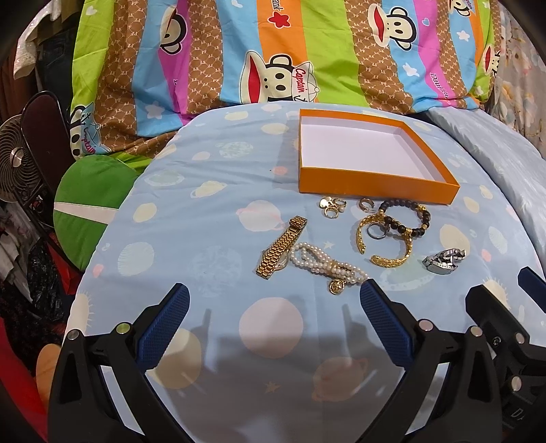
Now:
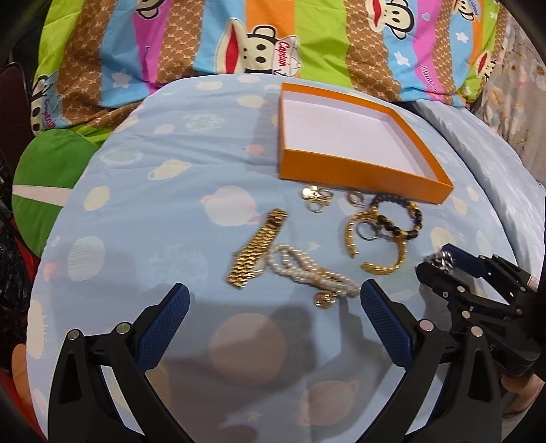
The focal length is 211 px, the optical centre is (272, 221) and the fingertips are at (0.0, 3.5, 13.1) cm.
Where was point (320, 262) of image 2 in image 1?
[333, 256]
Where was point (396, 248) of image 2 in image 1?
[404, 245]
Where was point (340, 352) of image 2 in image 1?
[350, 332]
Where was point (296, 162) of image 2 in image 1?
[312, 178]
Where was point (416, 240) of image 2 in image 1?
[423, 237]
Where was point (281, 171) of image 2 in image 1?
[300, 186]
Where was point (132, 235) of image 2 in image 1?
[178, 240]
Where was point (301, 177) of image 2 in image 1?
[318, 189]
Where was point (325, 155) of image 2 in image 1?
[337, 170]
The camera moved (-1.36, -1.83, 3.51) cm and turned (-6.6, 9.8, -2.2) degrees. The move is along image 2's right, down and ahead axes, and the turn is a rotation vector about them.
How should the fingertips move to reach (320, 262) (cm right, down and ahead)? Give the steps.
Same point in image 1: (333, 256)
Lens distortion: small
Without the rotation = (333, 256) rotated by (6.6, -9.8, 2.2) degrees = (294, 232)
Parallax in y = 232 - 262 = -30 px
Pixels from centre = 232 - 221 = 11 px
Depth = (focal length * move down - pixels from centre * move ahead) / parallax = (211 * (-1.83) - 11 * 3.51) / (-30) = (-386.13 - 38.61) / (-30) = -424.74 / (-30) = 14.2 cm
Right of the camera: about 3.3 cm
Down from the camera: about 2.9 cm
From the fingertips = (right, down, depth) - fingertips = (3.3, 2.9, 14.2) - (0.0, 3.5, 13.1) = (3.3, -0.6, 1.1) cm
Would closing now pinch that exact spot? maybe
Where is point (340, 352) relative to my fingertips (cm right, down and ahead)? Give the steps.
Same point in image 1: (350, 332)
Lens distortion: too large to triangulate
Depth by eye: about 11.2 cm
Right of the camera: about 4.3 cm
Down from the camera: about 8.5 cm
From the fingertips = (right, down, depth) - fingertips = (4.3, 8.5, 11.2) - (0.0, 3.5, 13.1) = (4.3, 5.0, -1.9) cm
Would closing now pinch that exact spot? no
